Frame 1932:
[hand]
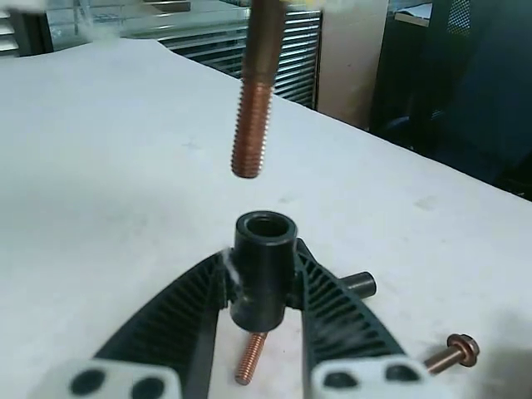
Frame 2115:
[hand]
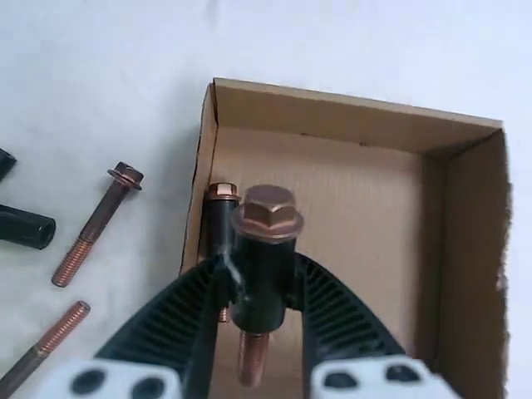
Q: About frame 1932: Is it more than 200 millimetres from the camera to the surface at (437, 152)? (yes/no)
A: yes
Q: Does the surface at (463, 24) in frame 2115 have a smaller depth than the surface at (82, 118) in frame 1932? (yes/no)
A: yes
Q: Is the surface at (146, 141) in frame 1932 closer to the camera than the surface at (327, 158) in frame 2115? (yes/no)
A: no
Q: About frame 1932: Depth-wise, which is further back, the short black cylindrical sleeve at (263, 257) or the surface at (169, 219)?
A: the surface at (169, 219)
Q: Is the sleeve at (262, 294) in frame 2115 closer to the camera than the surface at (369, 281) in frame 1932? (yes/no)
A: yes
